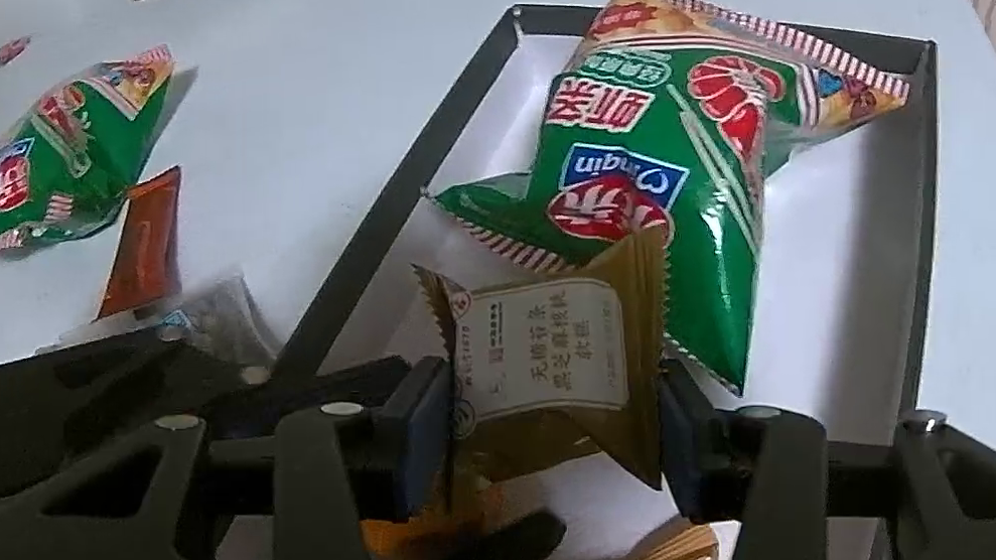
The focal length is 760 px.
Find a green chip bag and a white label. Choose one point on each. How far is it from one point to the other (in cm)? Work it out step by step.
Green chip bag: at (57, 180), depth ≈ 31.6 cm
White label: at (550, 343), depth ≈ 13.2 cm
Gap across the image ≈ 24.0 cm
Depth gap = 31.6 - 13.2 = 18.4 cm
Distance = sqrt(gap across the image^2 + depth gap^2) = sqrt(24.0^2 + 18.4^2) = 30.2 cm
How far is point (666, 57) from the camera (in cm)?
21.8
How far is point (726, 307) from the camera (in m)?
0.193
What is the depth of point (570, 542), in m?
0.199
